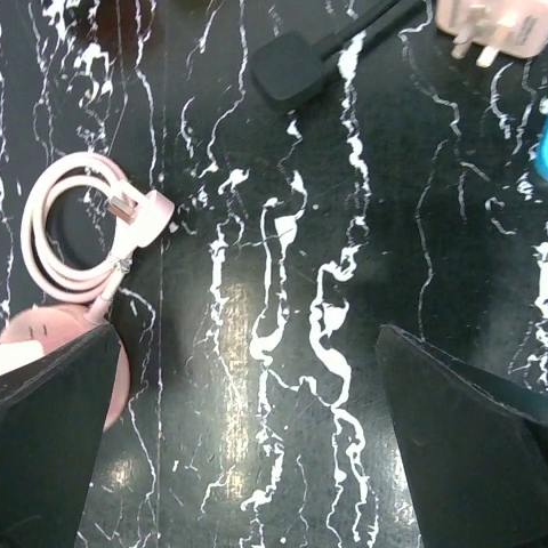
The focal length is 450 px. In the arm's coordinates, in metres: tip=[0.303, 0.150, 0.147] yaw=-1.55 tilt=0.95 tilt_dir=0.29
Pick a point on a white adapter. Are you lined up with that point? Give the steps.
White adapter: at (513, 27)
Going straight down, the gripper lands at: (325, 316)
Offset right in the picture ≈ 0.099 m
Offset up in the picture ≈ 0.141 m
Picture right, in the arm's axes = (cos(yaw), sin(yaw)) = (cos(-1.55), sin(-1.55)) = (0.021, -1.000)
Picture up, in the arm's axes = (-sin(yaw), cos(yaw)) = (1.000, 0.021)
Move = offset right · picture right + offset up · picture up = 0.099 · (0.021, -1.000) + 0.141 · (1.000, 0.021) = (0.143, -0.096) m
New position = tip + move = (0.303, 0.150) + (0.143, -0.096) = (0.446, 0.054) m
Length of the move = √(0.143² + (-0.096)²) = 0.172 m
Lined up (within 0.02 m)? 0.172 ≥ 0.02, so no
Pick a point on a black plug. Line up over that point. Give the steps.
Black plug: at (287, 67)
Going straight down, the gripper lands at: (325, 316)
Offset right in the picture ≈ -0.011 m
Offset up in the picture ≈ 0.136 m
Picture right, in the arm's axes = (cos(yaw), sin(yaw)) = (cos(-1.55), sin(-1.55)) = (0.021, -1.000)
Picture up, in the arm's axes = (-sin(yaw), cos(yaw)) = (1.000, 0.021)
Move = offset right · picture right + offset up · picture up = -0.011 · (0.021, -1.000) + 0.136 · (1.000, 0.021) = (0.136, 0.014) m
New position = tip + move = (0.303, 0.150) + (0.136, 0.014) = (0.439, 0.164) m
Length of the move = √(0.136² + 0.014²) = 0.137 m
Lined up to begin with (within 0.02 m)? 0.137 ≥ 0.02, so no
